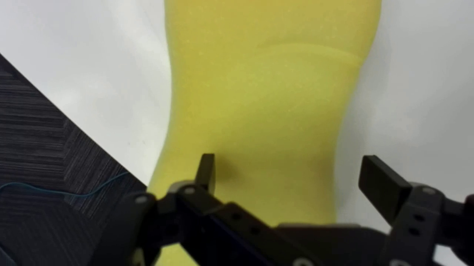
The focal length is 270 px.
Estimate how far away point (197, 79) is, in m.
0.166
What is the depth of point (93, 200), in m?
1.086
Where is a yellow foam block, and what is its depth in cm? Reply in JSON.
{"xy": [267, 54], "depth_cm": 15.9}
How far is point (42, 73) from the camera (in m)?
0.235
